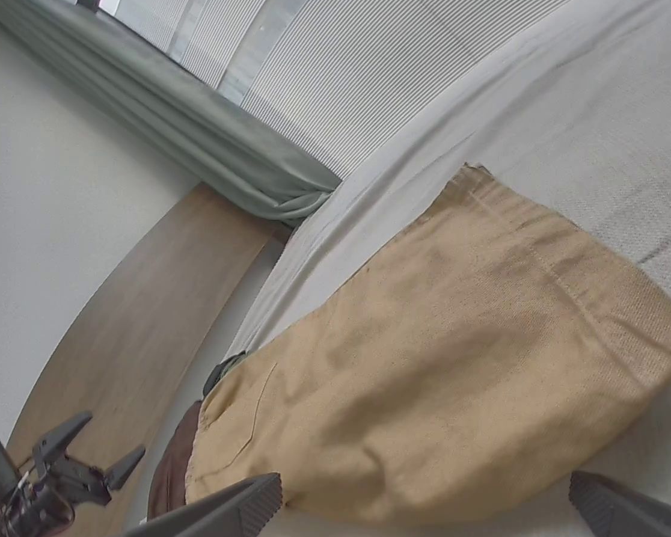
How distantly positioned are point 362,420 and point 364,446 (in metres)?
0.012

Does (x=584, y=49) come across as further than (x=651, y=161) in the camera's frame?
Yes

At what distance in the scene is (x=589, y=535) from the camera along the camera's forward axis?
47mm

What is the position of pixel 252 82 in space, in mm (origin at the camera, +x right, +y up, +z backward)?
(-364, 751, -1227)

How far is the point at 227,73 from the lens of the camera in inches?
48.41

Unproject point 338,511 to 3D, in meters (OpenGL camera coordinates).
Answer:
(-0.005, -0.110, -0.120)

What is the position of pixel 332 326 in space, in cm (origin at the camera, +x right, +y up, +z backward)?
(-0.4, -4.7, -25.9)

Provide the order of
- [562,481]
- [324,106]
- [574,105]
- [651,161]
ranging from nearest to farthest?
[562,481] < [651,161] < [574,105] < [324,106]

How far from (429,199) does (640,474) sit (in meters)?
0.297

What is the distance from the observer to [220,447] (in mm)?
257

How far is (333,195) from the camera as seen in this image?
1250mm

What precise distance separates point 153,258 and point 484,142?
1.134m

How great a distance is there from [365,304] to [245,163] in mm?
1185

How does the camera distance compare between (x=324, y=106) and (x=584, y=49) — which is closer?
(x=584, y=49)

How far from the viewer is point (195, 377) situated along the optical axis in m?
0.993

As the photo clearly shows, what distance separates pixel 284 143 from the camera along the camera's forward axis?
1.253 metres

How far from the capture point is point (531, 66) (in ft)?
1.164

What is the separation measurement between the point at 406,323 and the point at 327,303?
0.180m

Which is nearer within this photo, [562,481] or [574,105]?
[562,481]

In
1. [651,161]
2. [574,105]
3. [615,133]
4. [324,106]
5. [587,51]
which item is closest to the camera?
[651,161]

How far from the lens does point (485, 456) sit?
74 millimetres

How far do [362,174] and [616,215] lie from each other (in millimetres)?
888

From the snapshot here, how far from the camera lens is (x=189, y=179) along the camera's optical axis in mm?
1368
